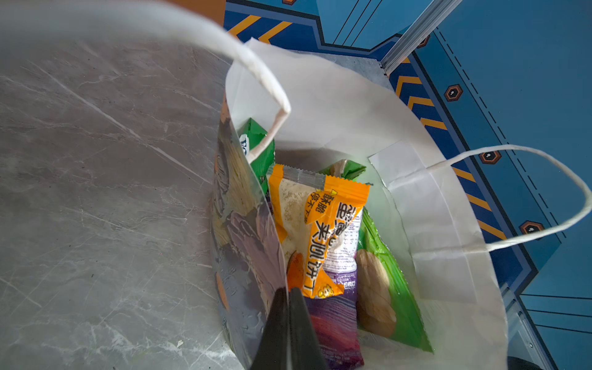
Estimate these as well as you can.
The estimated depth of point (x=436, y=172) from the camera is 17.1 centimetres.
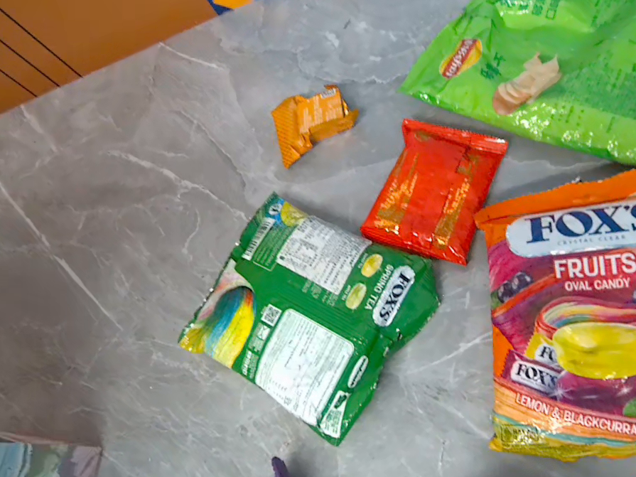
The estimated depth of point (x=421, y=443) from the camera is 30.1 centimetres.
